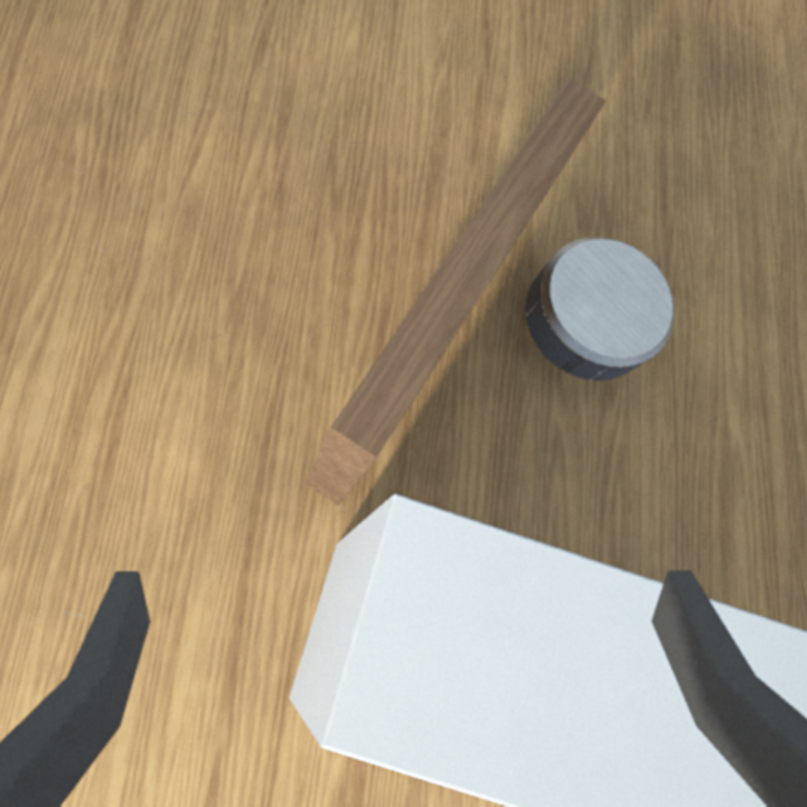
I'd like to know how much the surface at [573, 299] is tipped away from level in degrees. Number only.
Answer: 0
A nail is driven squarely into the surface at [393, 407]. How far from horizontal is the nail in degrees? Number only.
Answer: 90
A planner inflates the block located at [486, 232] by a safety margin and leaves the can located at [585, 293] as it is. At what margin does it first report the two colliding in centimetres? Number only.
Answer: 2.6
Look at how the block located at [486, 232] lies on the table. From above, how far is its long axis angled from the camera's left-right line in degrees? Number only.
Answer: 59
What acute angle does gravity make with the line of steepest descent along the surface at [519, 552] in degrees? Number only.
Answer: 90
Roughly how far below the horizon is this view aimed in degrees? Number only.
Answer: 69
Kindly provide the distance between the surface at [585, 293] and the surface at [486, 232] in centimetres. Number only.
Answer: 13.0
